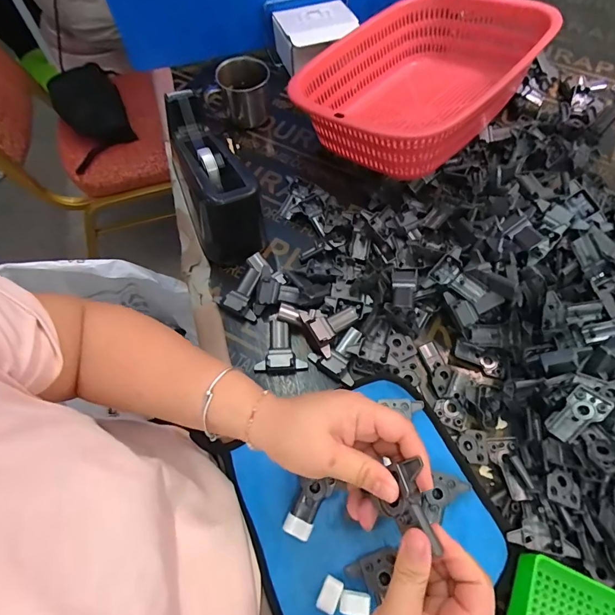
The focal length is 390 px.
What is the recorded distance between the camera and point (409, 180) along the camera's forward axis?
51.3cm

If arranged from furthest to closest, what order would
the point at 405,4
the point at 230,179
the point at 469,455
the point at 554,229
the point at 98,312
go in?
1. the point at 405,4
2. the point at 230,179
3. the point at 554,229
4. the point at 469,455
5. the point at 98,312

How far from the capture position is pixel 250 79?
60.3cm

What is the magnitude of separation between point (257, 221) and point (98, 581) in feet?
1.343

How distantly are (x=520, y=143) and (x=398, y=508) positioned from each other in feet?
1.684

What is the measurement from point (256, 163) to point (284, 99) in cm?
13.7

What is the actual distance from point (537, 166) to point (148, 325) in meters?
0.550

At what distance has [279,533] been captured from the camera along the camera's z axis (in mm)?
365

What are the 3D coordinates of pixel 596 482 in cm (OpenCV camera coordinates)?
(27.5, 16.6, 36.7)

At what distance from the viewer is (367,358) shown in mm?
425

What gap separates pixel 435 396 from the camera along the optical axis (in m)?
0.422

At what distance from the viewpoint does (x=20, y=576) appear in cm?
18.5

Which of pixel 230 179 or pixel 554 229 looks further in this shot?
pixel 230 179

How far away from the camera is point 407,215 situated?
47.5cm

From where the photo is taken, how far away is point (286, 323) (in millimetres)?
443

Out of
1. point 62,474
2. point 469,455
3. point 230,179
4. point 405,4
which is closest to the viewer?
point 62,474

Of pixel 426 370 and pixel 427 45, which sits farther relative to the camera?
pixel 427 45

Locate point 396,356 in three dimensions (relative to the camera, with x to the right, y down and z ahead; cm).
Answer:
(9.9, 5.4, 43.1)

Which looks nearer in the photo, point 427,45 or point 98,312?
point 98,312

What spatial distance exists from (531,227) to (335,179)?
26.4 centimetres

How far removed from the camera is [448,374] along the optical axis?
42.5 centimetres

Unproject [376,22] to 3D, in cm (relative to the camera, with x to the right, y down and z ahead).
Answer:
(10.3, -42.4, 58.6)

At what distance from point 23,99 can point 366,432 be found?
1165mm
